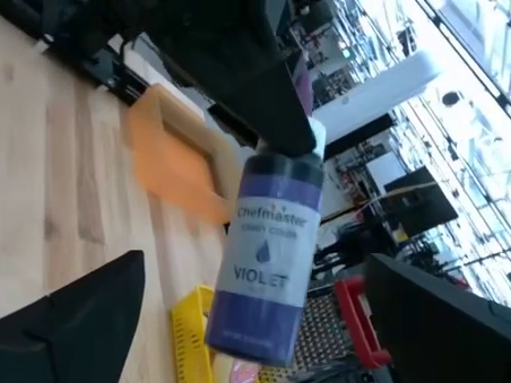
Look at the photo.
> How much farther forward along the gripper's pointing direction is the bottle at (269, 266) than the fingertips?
2.2 centimetres
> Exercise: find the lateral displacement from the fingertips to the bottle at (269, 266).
0.7 centimetres to the right
